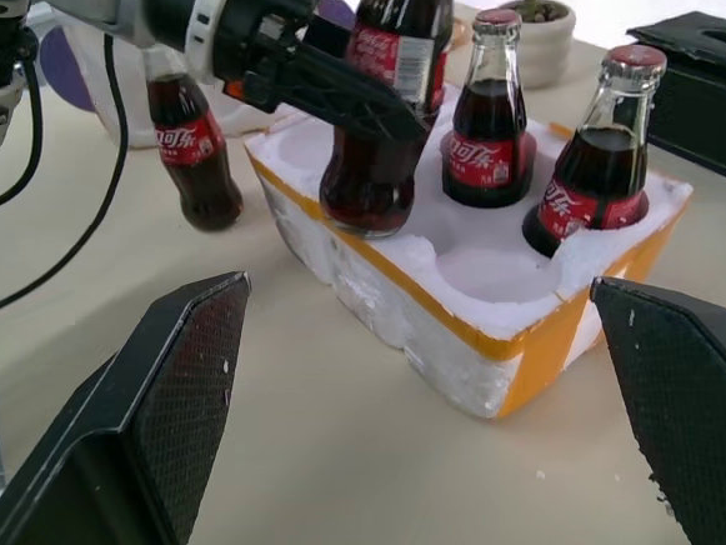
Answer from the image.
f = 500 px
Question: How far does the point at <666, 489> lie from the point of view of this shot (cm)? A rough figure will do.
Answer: I'd say 8 cm.

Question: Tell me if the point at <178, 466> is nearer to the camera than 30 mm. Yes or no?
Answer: no

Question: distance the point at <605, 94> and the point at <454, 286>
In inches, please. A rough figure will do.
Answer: 5 in

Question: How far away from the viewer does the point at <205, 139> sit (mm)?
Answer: It's 390 mm away.

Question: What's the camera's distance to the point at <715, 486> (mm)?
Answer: It's 68 mm away.

